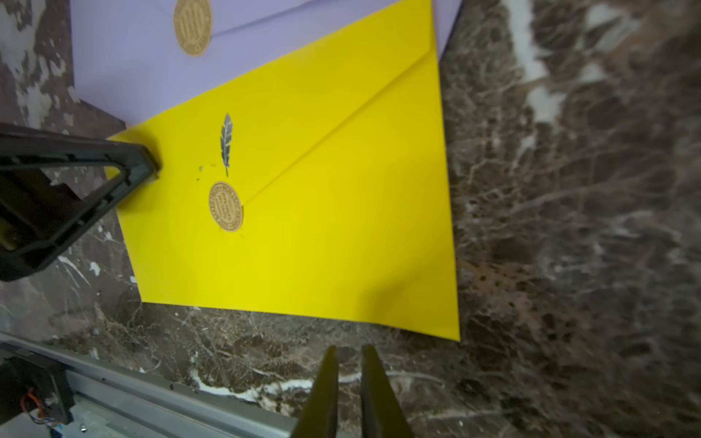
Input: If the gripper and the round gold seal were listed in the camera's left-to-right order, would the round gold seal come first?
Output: Yes.
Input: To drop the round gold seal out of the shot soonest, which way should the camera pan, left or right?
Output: Right.
